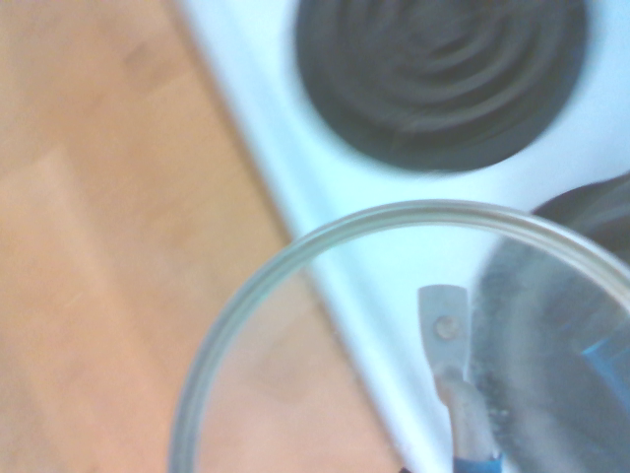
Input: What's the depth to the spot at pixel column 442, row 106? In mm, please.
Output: 357
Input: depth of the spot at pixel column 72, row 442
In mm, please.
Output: 348
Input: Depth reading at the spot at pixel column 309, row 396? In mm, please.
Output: 340
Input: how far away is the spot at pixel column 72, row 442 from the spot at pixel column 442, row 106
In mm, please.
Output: 292
